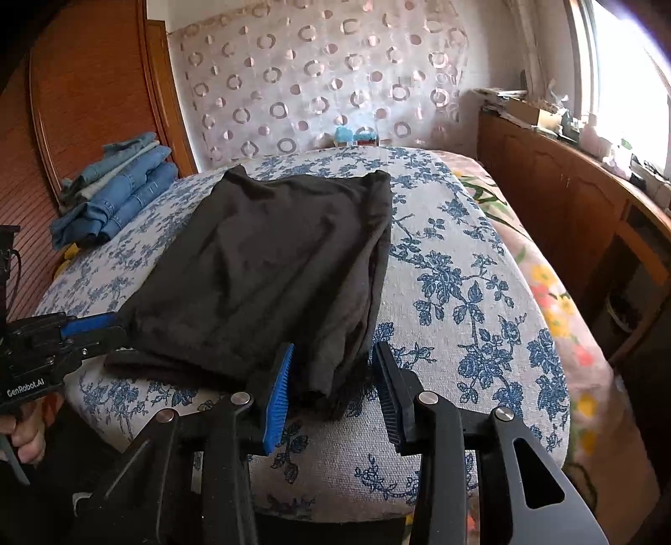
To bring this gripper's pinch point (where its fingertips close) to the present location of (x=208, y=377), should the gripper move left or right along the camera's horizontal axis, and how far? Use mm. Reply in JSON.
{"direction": "left", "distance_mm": 76}

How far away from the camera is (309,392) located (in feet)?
0.385

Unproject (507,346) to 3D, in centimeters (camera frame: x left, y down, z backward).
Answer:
(-10.2, 3.4, -12.8)

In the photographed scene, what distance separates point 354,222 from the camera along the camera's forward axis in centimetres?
23.0

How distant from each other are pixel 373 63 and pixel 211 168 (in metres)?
1.619

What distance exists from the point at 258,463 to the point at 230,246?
0.571 feet

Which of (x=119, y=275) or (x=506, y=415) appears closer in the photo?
(x=506, y=415)

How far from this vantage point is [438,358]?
0.436 ft

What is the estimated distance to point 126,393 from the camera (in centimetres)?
12.9

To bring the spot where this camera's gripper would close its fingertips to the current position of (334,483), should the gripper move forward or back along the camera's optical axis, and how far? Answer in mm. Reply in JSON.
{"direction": "back", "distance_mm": 37}

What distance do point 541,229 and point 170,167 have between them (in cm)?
161.6

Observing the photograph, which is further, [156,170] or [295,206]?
[156,170]

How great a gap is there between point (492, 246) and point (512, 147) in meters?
1.625

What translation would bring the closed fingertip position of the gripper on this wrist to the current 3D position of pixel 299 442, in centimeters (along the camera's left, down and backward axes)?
(1.7, 3.6, 2.0)

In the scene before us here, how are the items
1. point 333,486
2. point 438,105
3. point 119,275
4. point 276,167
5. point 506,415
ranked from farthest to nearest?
point 438,105
point 276,167
point 119,275
point 333,486
point 506,415

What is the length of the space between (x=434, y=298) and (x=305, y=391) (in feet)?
0.332

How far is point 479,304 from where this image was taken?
0.509 feet

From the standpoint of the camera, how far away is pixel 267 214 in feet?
0.834

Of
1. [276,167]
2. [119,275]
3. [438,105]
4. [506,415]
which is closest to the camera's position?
[506,415]

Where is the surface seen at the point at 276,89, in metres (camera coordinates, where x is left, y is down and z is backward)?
(0.426, -1.495, -1.537)

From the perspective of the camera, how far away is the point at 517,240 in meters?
0.595

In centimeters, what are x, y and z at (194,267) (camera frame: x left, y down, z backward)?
(11.9, -1.8, -20.4)

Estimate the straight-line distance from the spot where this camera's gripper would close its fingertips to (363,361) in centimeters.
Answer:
1.5

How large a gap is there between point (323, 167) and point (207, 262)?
25.4cm

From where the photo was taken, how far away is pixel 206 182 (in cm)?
42.8

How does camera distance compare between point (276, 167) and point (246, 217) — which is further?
point (276, 167)

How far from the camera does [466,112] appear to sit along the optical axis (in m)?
1.468
